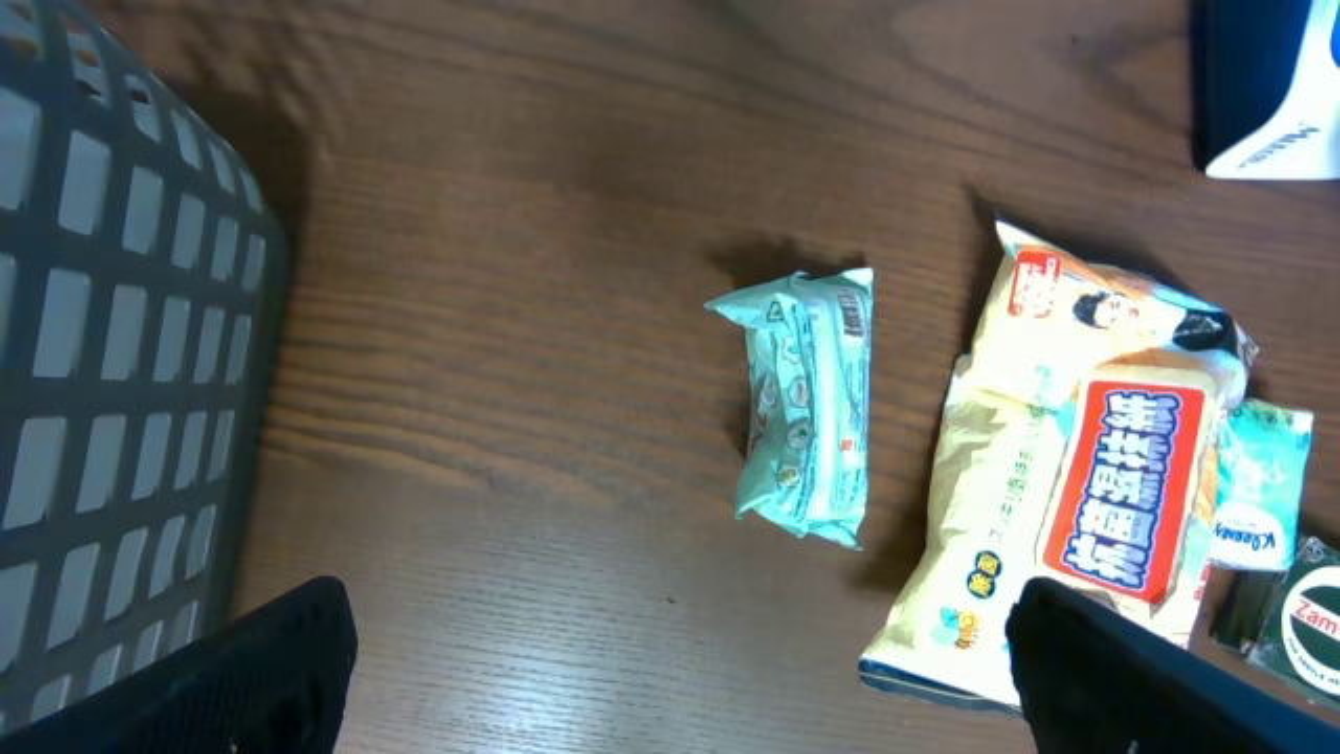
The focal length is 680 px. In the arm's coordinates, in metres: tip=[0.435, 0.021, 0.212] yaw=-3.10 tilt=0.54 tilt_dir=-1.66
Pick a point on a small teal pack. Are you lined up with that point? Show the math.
Small teal pack: at (802, 315)
Going straight down, the gripper lands at: (635, 490)
Gap right in the image ≈ 0.067 m
Gap up in the image ≈ 0.074 m
Image right, in the arm's axes = (cos(yaw), sin(yaw)) = (cos(-3.10), sin(-3.10)) = (-0.999, -0.042)
Image up, in the arm's axes = (-sin(yaw), cos(yaw)) = (0.042, -0.999)
Move = gap right × image right + gap up × image up = 0.067 × (-0.999, -0.042) + 0.074 × (0.042, -0.999) = (-0.064, -0.077) m
New position = tip + move = (0.435, 0.021) + (-0.064, -0.077) = (0.371, -0.056) m
Length of the move = √((-0.064)² + (-0.077)²) = 0.100 m
Lined up (within 0.02 m)? 0.100 ≥ 0.02, so no
